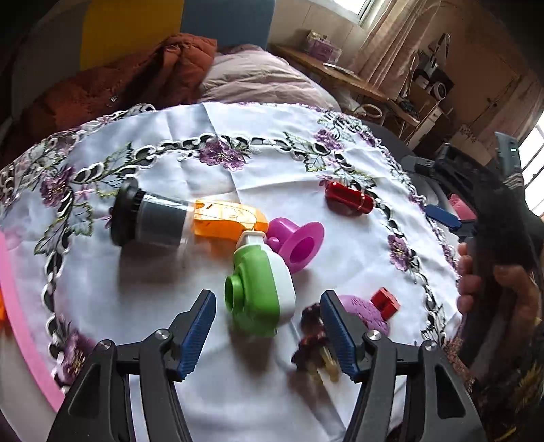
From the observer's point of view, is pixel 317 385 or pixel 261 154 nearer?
pixel 317 385

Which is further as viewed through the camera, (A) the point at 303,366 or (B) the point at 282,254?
(B) the point at 282,254

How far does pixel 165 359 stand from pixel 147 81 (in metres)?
0.57

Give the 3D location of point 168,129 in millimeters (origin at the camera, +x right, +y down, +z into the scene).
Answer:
(-143, -156, 248)

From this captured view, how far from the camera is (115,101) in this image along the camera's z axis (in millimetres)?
319

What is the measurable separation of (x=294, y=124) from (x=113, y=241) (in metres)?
0.34

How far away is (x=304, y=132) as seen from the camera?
13.34 inches

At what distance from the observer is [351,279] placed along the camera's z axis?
216 mm

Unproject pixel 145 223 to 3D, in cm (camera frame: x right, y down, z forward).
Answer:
(-9.3, -1.1, 14.0)

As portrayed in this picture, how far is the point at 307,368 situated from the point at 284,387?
0.115 ft

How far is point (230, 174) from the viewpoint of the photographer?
238mm

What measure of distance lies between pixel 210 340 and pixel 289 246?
0.10 meters

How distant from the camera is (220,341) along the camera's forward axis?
14.9cm

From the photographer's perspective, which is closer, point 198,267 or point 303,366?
point 303,366

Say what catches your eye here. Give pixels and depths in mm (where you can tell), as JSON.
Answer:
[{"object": "embroidered tablecloth", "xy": [272, 163], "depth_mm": 270}, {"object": "red cylinder", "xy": [347, 201], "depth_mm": 263}, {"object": "black-capped cylinder", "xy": [150, 218], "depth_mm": 141}, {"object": "orange block", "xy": [228, 218], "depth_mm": 183}, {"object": "pink-rimmed tray", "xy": [20, 326]}]

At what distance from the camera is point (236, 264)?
0.15m

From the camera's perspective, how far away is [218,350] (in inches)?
5.71

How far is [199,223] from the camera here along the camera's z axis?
0.586 ft
